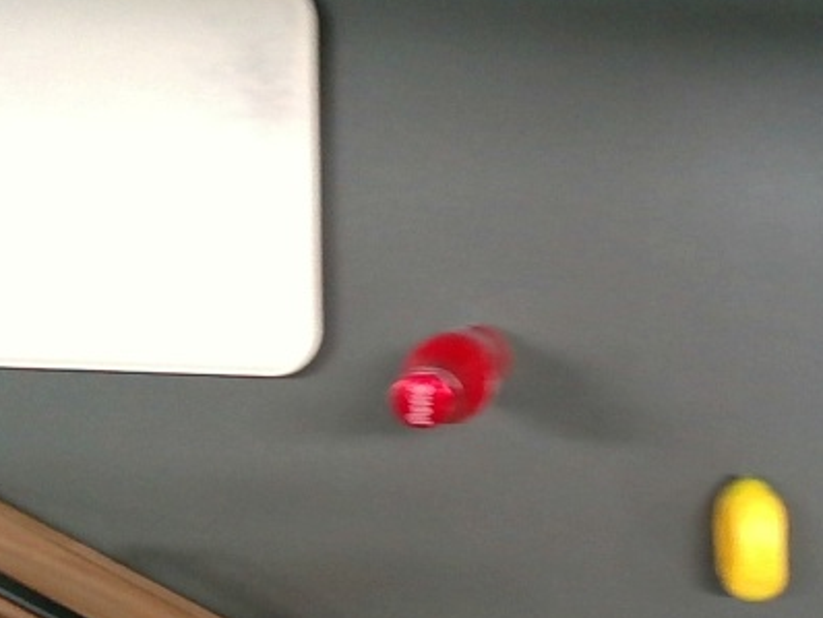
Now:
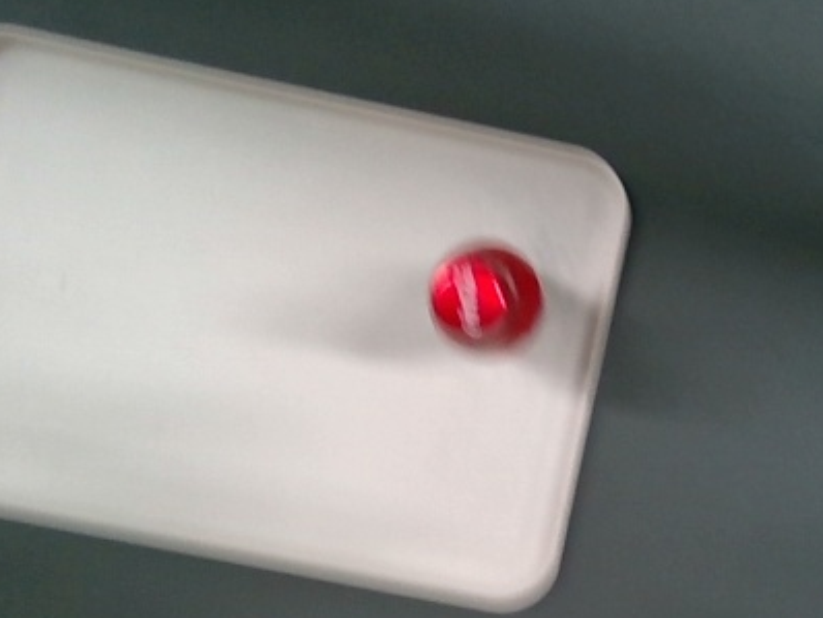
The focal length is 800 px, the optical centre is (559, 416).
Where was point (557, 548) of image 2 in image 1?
[322, 324]
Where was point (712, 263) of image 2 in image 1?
[401, 46]
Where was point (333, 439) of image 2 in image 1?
[117, 260]
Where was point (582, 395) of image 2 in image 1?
[314, 185]
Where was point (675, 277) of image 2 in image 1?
[372, 65]
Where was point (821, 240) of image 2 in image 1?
[494, 7]
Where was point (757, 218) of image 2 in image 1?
out of view
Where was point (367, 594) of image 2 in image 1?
[174, 390]
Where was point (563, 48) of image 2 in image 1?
out of view
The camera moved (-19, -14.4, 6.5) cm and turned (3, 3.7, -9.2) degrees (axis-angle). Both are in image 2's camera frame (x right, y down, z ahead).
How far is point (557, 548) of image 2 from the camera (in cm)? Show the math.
In image 1: (322, 324)
Lens distortion: small
With the camera's turn undone = (322, 324) rotated by (-3, -3.7, 9.2) degrees = (281, 323)
Disparity in x = 281 - 557 = -276 px
Pixels from centre = 281 - 559 = -278 px
Depth = (focal length * move right - pixels from centre * move ahead) / disparity = (800 * (-19) - (-278) * 6.5) / (-276) = (-15200 - (-1807)) / (-276) = -13393 / (-276) = 48.5 cm
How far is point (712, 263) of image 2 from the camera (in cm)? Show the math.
In image 1: (401, 46)
Lens distortion: small
With the camera's turn undone = (401, 46) rotated by (-3, -3.7, 9.2) degrees = (409, 67)
Disparity in x = 409 - 712 = -303 px
Pixels from centre = 409 - 559 = -150 px
Depth = (focal length * move right - pixels from centre * move ahead) / disparity = (800 * (-19) - (-150) * 6.5) / (-303) = (-15200 - (-975)) / (-303) = -14225 / (-303) = 46.9 cm
